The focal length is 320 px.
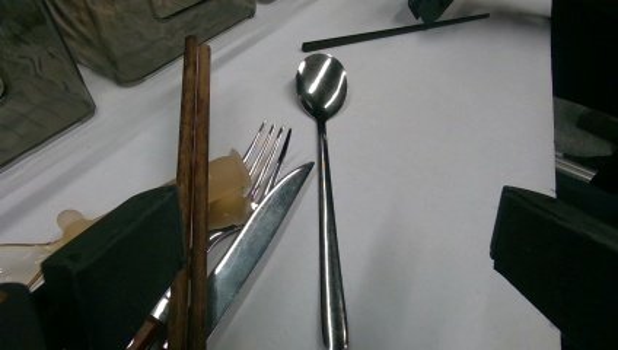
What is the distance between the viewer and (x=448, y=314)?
0.136m

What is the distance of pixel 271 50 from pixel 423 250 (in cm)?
19.2

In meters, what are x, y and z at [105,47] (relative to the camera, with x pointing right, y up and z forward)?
(-0.121, 0.076, 0.187)

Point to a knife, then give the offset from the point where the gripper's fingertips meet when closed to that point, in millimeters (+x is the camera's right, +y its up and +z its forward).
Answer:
(255, 234), offset (-34, -20, 32)

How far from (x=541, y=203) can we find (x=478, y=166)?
13.7 cm

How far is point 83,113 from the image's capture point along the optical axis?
0.181 metres

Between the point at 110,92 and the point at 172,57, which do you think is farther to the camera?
the point at 172,57

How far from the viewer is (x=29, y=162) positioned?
6.35 inches

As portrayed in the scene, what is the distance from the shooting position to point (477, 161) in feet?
0.657

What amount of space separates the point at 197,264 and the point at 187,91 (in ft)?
0.296

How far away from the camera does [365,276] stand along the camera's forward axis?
5.60 inches

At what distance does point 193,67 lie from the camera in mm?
171

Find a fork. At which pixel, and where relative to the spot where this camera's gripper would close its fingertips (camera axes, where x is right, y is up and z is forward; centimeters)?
[268,149], offset (-3.3, 2.2, 7.3)

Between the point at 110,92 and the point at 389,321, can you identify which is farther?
the point at 110,92

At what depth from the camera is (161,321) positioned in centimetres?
10.7

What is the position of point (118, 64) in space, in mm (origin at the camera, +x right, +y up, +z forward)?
(-118, 68, 195)

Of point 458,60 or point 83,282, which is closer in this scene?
point 83,282

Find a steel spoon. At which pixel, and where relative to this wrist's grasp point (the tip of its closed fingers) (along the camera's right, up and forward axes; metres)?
(322,83), offset (0.000, 0.068, 0.097)

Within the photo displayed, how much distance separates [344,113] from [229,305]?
14.2 cm

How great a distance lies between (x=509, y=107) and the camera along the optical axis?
244 mm
